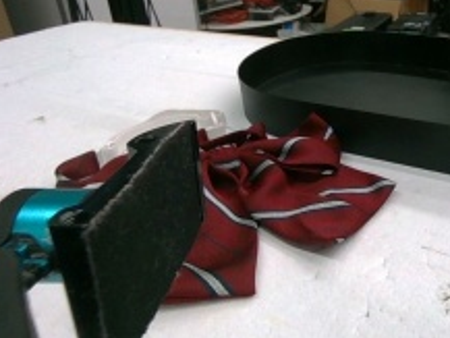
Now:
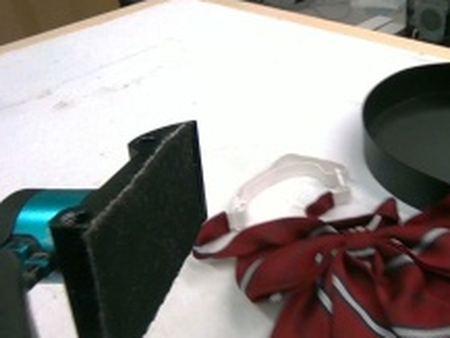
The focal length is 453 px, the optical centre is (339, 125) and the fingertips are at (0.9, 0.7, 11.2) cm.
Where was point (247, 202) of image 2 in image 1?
[118, 142]
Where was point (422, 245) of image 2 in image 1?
[284, 152]
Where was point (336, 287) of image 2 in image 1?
[206, 195]
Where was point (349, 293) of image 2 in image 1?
[215, 197]
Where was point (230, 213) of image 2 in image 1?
[99, 151]
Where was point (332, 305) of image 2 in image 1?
[204, 211]
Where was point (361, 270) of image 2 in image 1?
[227, 178]
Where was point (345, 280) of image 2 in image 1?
[210, 188]
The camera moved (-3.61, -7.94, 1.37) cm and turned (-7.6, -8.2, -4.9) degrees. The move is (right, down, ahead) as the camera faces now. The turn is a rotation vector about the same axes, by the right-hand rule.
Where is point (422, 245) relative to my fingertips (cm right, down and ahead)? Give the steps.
Same point in image 1: (284, 152)
Lens distortion: small
Without the rotation = (284, 152) rotated by (7.6, 8.2, 4.9) degrees = (350, 90)
Parallax in y = 90 - 245 = -155 px
Pixels from centre = 90 - 125 = -35 px
Depth = (focal length · move down - pixels from centre · move ahead) / parallax = (453 · (-7.94) - (-35) · 1.37) / (-155) = (-3596.82 - (-47.95)) / (-155) = -3548.87 / (-155) = 22.9 cm
Right of the camera = (x - centre x) · depth / focal length = (422 - 339) · 22.9 / 453 = 4.2 cm
Down from the camera = (y - centre y) · depth / focal length = (245 - 125) · 22.9 / 453 = 6.1 cm
From the fingertips = (right, down, depth) - fingertips = (4.2, 6.1, 22.9) - (0.9, 0.7, 11.2) = (3.3, 5.4, 11.7) cm
Would the fingertips close on that exact spot? no
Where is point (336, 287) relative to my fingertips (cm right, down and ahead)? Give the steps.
Same point in image 1: (206, 195)
Lens distortion: small
Without the rotation = (206, 195) rotated by (7.6, 8.2, 4.9) degrees = (272, 125)
Parallax in y = 125 - 287 = -162 px
Pixels from centre = 125 - 125 = 0 px
Depth = (focal length · move down - pixels from centre · move ahead) / parallax = (453 · (-7.94) - 0 · 1.37) / (-162) = (-3596.82 - 0) / (-162) = -3596.82 / (-162) = 22.2 cm
Right of the camera = (x - centre x) · depth / focal length = (336 - 339) · 22.2 / 453 = -0.1 cm
Down from the camera = (y - centre y) · depth / focal length = (287 - 125) · 22.2 / 453 = 7.9 cm
From the fingertips = (right, down, depth) - fingertips = (-0.1, 7.9, 22.2) - (0.9, 0.7, 11.2) = (-1.0, 7.2, 11.0) cm
Would the fingertips close on that exact spot? no
